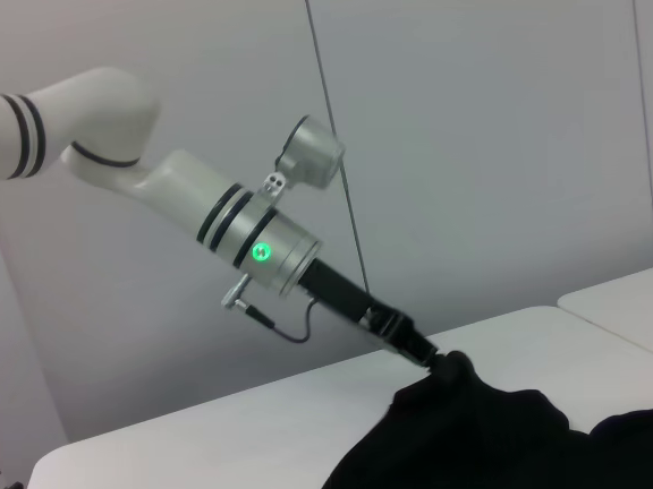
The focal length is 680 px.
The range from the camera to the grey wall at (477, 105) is 83 cm.
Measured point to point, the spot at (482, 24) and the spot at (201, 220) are 46 cm apart.
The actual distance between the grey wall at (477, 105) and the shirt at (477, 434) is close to 45 cm.
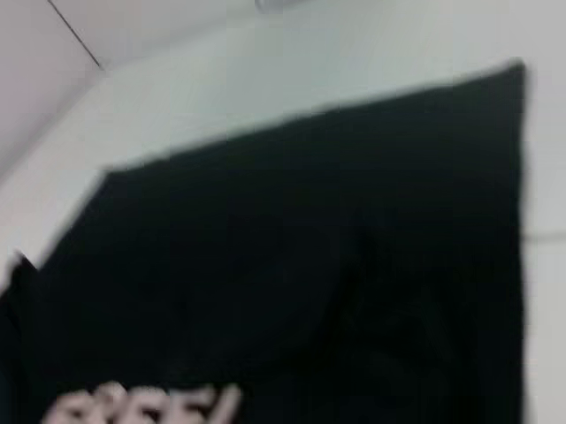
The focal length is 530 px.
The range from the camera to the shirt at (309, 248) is 45 cm.
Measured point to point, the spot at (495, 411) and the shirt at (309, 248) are 20 cm apart.
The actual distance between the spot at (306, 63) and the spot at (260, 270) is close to 39 cm.
